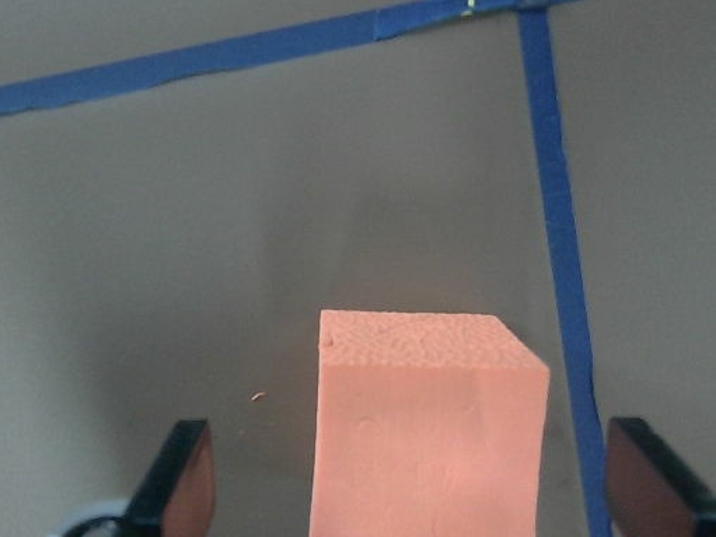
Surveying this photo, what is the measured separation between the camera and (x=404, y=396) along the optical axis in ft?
0.53

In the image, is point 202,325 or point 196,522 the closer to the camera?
point 196,522

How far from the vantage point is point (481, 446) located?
16.5 centimetres

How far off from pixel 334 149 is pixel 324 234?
2.8cm

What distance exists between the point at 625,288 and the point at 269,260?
0.12 m

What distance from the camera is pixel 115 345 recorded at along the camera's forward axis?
217 millimetres

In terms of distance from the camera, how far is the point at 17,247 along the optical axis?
0.21 meters

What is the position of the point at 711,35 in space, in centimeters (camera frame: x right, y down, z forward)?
(11.3, -7.5, 21.0)

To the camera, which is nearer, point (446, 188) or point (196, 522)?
point (196, 522)

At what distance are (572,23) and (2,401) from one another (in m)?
0.22

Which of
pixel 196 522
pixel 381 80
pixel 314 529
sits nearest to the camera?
pixel 196 522

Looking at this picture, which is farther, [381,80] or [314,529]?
[381,80]

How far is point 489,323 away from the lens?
210 millimetres

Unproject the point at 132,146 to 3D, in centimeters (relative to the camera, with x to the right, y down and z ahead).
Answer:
(-7.1, -3.8, 20.7)

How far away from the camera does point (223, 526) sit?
22.9 cm

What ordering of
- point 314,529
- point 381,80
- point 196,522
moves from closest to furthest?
point 196,522, point 314,529, point 381,80

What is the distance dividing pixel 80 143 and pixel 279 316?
0.273 feet

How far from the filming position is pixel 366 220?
21.4 centimetres

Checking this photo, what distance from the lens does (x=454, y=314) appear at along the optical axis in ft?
0.72

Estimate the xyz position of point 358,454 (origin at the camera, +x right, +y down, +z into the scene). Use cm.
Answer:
(0.0, 4.7, 16.4)

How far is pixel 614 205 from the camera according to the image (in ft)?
0.71

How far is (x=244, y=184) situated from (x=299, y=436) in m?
0.09

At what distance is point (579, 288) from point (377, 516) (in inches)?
4.14
